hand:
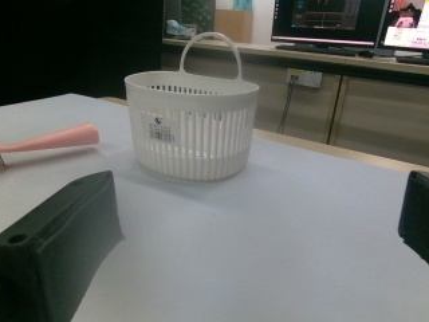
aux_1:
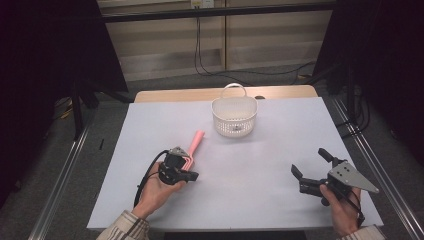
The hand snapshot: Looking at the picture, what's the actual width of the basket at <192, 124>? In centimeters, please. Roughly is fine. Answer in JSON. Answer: {"value_cm": 15}
